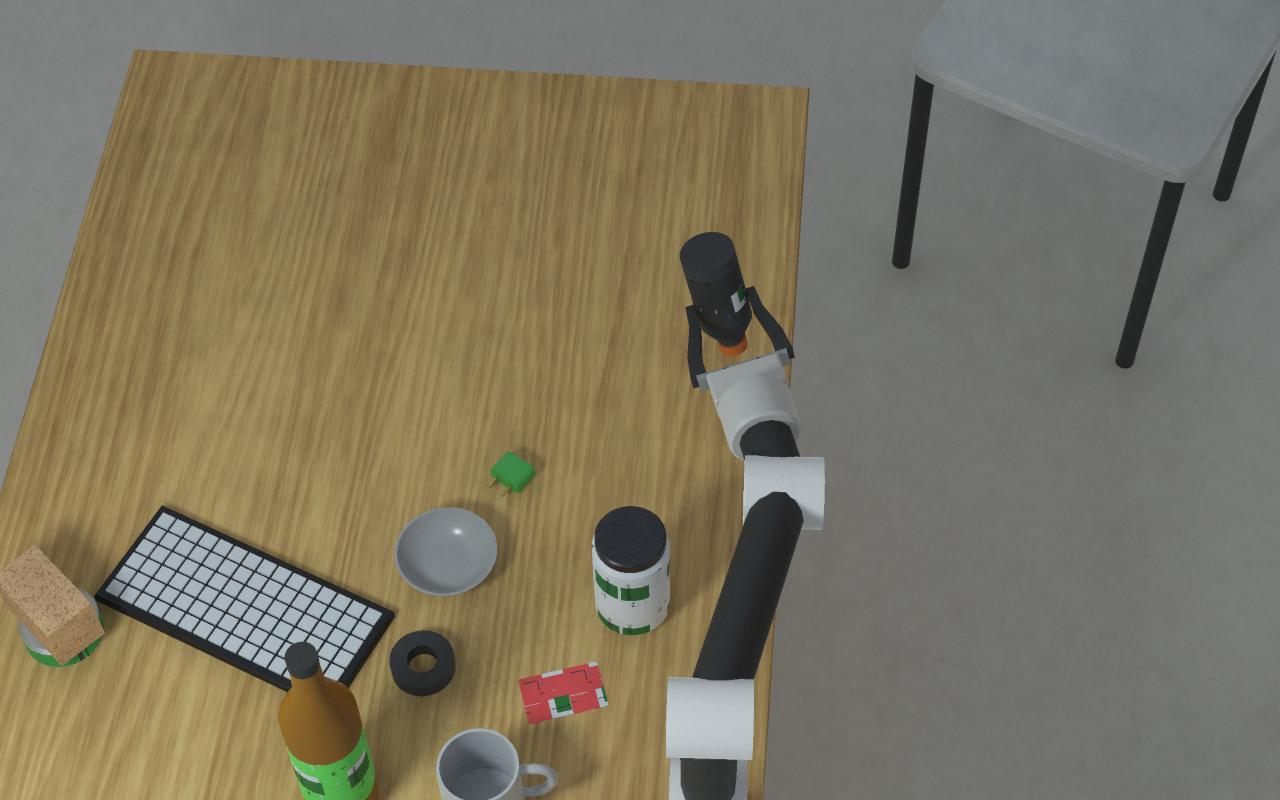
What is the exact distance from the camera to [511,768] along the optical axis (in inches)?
88.64

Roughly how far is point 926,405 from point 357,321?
3.421 feet

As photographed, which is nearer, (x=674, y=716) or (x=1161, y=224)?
(x=674, y=716)

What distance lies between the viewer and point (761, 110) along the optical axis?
9.183ft

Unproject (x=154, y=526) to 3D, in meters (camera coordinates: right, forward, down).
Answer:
(-0.535, 2.441, 0.139)

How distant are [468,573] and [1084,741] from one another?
3.352ft

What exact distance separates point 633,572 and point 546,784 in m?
0.231

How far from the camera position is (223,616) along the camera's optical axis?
7.802 feet

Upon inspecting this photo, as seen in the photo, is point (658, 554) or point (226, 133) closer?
point (658, 554)

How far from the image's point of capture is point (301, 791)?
2221 mm

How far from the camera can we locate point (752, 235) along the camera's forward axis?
105.67 inches

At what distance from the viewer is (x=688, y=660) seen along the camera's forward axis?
2355 mm

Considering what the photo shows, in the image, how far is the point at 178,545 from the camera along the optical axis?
7.960 feet

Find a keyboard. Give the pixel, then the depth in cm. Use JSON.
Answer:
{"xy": [240, 602], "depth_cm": 238.4}

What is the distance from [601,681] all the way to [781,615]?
81.5 cm

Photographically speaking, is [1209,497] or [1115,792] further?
[1209,497]

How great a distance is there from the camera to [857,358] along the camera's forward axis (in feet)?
11.066

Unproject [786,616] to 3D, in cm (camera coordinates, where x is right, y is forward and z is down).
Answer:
(20.6, 312.0, 30.5)
